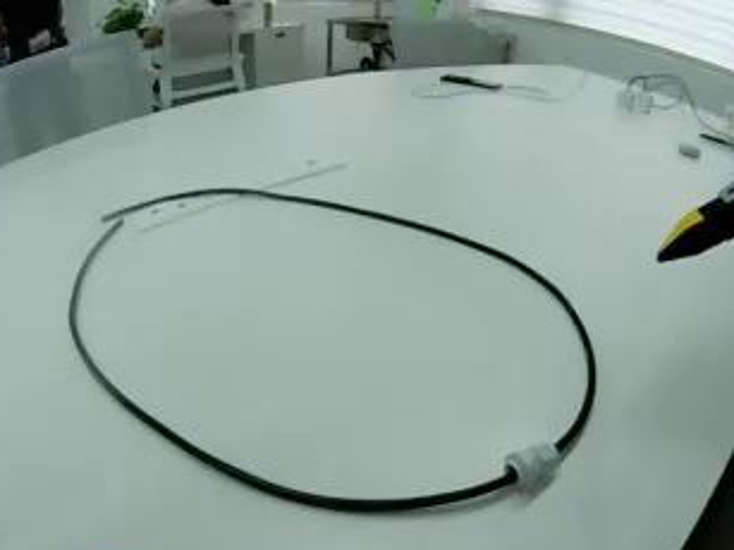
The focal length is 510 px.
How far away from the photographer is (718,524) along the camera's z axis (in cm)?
26.2

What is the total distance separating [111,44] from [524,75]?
129.9cm

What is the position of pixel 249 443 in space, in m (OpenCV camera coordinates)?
(-0.075, 0.102, 0.296)

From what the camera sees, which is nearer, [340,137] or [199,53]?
[340,137]

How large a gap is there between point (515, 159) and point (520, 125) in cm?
23.9

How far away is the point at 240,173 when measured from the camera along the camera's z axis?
2.271ft

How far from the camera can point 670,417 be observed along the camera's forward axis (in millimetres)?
305

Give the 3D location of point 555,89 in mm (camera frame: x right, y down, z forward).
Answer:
(556, -589, 1413)

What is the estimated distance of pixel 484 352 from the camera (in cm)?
36.9

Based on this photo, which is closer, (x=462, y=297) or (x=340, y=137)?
(x=462, y=297)

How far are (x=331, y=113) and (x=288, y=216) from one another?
49.0 centimetres

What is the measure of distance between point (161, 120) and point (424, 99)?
585mm

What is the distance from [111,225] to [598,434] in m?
0.564

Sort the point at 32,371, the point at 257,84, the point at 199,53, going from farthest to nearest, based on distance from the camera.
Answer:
the point at 257,84 > the point at 199,53 > the point at 32,371

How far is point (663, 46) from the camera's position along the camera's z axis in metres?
1.996

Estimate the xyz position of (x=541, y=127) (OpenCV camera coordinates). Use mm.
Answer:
(343, -309, 960)

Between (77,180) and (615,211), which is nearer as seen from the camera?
(615,211)

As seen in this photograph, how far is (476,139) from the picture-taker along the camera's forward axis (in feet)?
2.778

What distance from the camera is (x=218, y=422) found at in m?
0.310

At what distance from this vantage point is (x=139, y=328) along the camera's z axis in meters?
0.394

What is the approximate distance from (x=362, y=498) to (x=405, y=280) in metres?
0.227

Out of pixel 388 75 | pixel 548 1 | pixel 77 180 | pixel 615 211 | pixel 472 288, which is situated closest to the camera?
pixel 472 288

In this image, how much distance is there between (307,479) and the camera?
0.896ft
